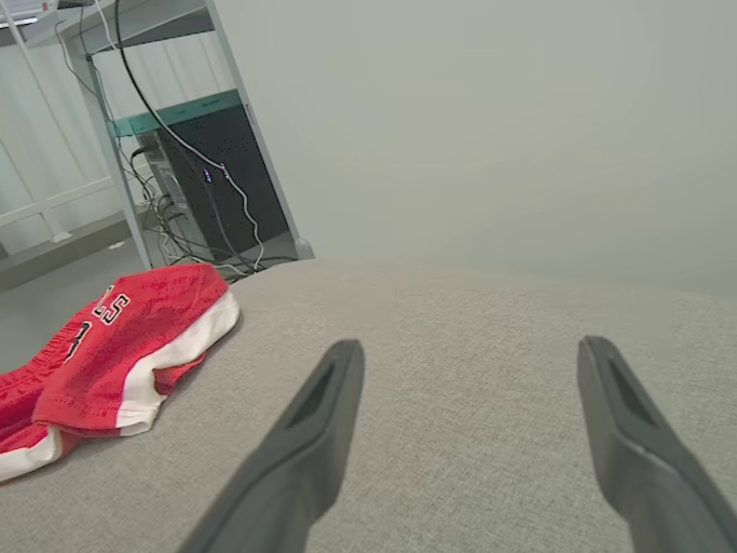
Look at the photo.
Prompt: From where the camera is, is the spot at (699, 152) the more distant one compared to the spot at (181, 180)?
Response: No.

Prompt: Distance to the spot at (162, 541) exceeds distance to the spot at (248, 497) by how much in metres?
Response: About 0.185 metres.

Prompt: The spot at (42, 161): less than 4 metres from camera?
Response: Yes.

